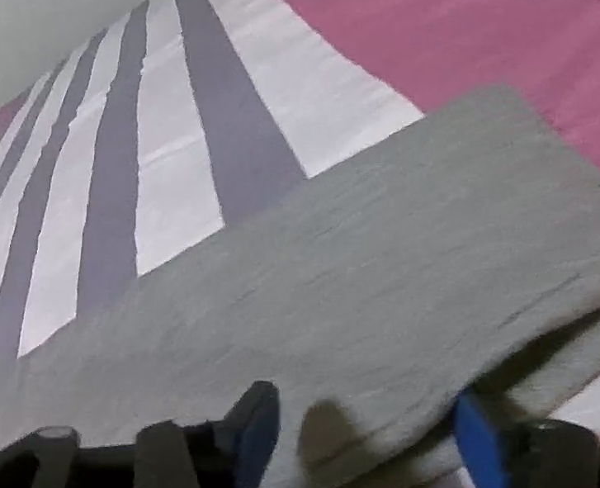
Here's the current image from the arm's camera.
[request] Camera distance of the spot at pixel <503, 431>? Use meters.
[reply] 0.096 meters
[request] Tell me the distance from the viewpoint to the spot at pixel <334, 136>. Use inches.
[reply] 12.2 inches
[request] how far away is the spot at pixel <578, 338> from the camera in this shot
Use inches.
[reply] 5.9 inches
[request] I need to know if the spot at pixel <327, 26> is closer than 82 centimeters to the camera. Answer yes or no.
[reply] Yes
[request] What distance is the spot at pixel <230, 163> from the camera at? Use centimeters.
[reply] 35.4 centimeters
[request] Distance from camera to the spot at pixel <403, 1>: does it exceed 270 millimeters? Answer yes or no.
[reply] Yes
